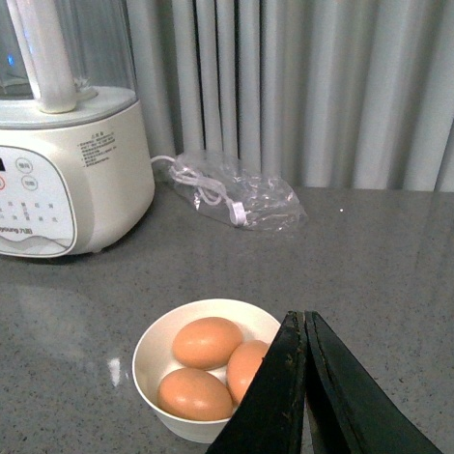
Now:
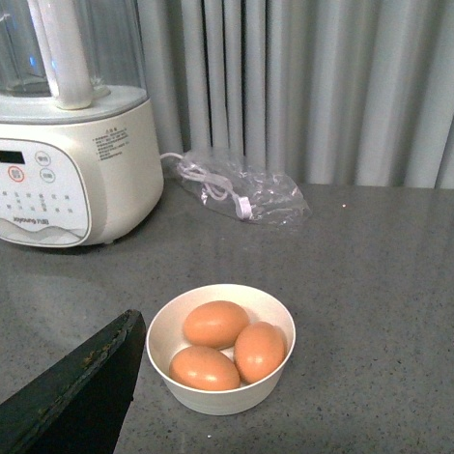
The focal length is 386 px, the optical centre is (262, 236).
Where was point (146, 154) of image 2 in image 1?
[135, 158]
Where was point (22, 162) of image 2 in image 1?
[2, 169]
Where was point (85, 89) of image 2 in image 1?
[68, 91]
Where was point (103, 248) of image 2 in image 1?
[91, 257]
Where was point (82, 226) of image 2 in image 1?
[68, 236]
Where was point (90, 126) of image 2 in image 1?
[74, 130]
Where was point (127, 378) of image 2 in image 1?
on the gripper
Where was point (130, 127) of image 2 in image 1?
[118, 131]
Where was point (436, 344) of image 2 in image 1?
[439, 360]
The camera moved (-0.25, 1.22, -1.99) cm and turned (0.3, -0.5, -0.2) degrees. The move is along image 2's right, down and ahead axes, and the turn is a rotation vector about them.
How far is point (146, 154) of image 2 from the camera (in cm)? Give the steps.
Match in image 1: (135, 158)
Lens distortion: small
Corrected for the turn = (135, 158) rotated by (-0.3, 0.5, 0.2) degrees = (139, 160)
Parallax in x = 139 - 146 = -7 px, too small to triangulate
Depth ~ 50.9 cm
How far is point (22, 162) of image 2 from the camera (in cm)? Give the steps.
Match in image 1: (2, 169)
Lens distortion: small
Corrected for the turn = (2, 169) rotated by (-0.3, 0.5, 0.2) degrees = (7, 171)
Parallax in x = 7 - 22 = -15 px
Pixels from centre = 7 - 262 = -255 px
Depth = (focal length * move right - pixels from centre * move ahead) / parallax = (386 * (-0.25) - (-255) * (-1.99)) / (-15) = (-96.5 - 507.45) / (-15) = -603.95 / (-15) = 40.3 cm
